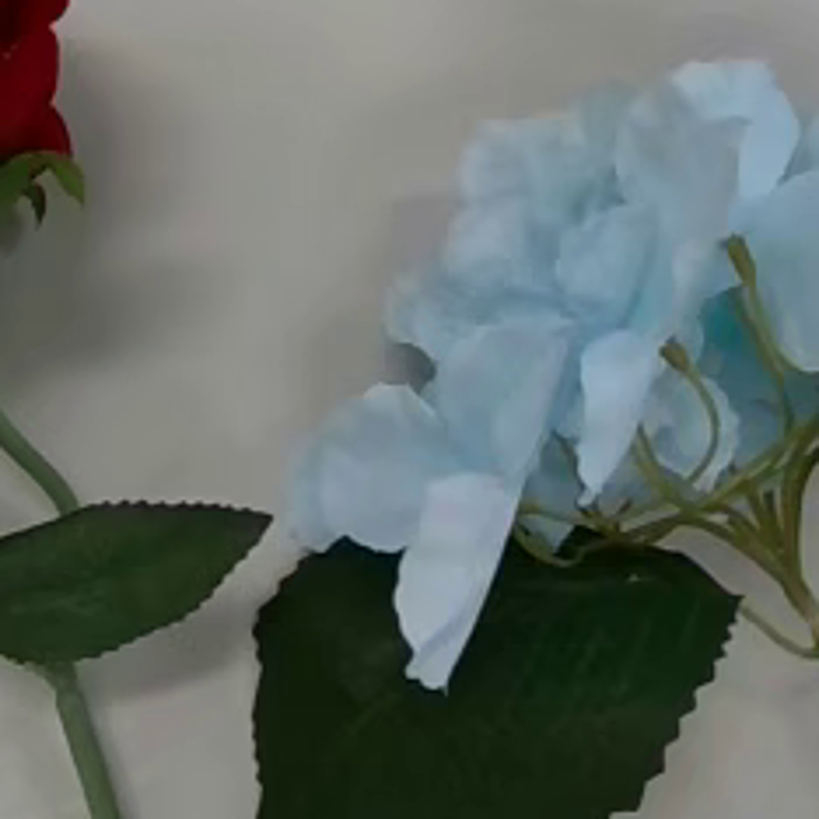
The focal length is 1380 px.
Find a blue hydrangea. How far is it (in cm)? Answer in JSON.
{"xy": [596, 302], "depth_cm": 23.3}
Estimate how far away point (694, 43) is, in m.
0.339
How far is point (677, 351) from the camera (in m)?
0.236
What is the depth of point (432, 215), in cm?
31.2
